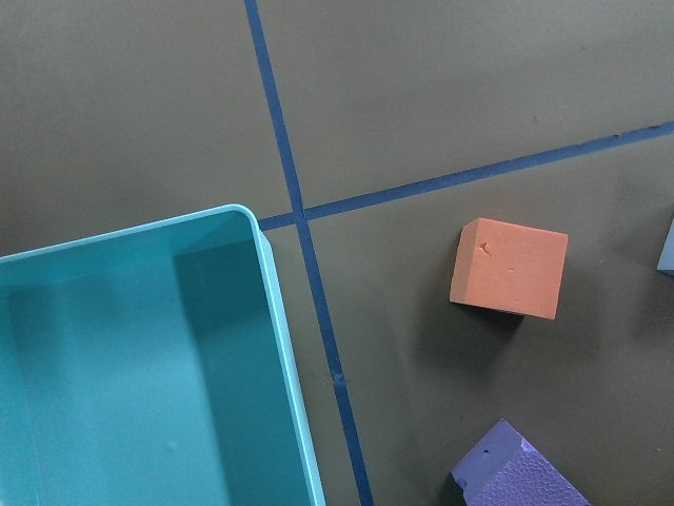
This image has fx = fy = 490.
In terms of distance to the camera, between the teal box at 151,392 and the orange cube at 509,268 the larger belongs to the teal box.
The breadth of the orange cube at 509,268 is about 7.3cm.
